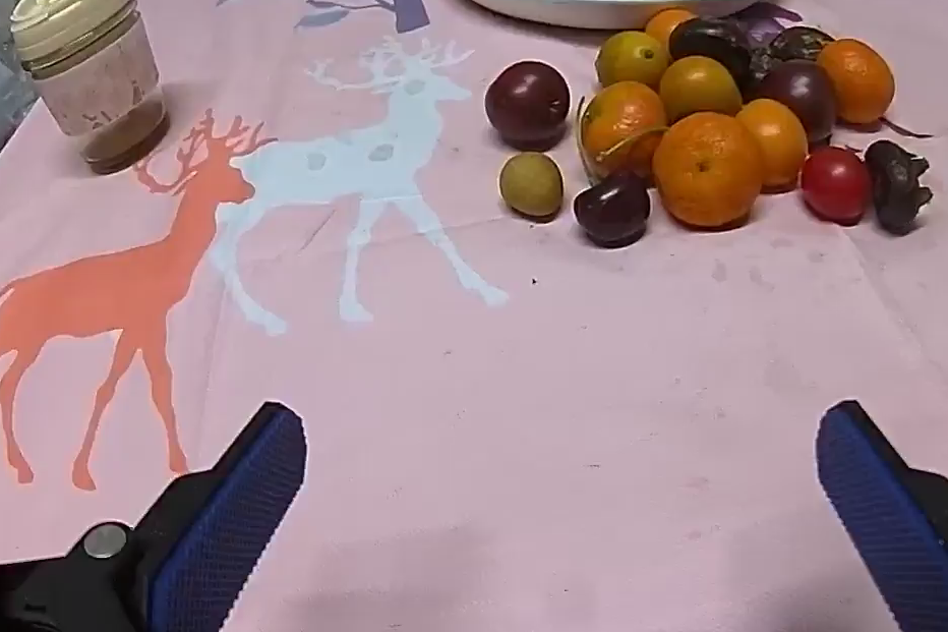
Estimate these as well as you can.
<question>If someone looked at this image through the back of the sheet, on which side of the plastic jar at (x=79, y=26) would they see the red tomato at (x=836, y=187), left or right?</question>
<answer>Left.</answer>
<question>If the picture were flipped upside down, would the red tomato at (x=836, y=187) be below the plastic jar?</question>
<answer>No.</answer>
<question>In the camera view, does sliding the plastic jar toward the yellow-green fruit at (x=531, y=183) mean moving it right or left?</question>
<answer>Right.</answer>
<question>Numbering the items starting from the image's left edge, which gets number 1, the yellow-green fruit at (x=531, y=183) or the red tomato at (x=836, y=187)?</question>
<answer>The yellow-green fruit.</answer>
<question>With image rows numbered from the top starting at zero, is the row number of the yellow-green fruit at (x=531, y=183) larger than that of the plastic jar?</question>
<answer>Yes.</answer>
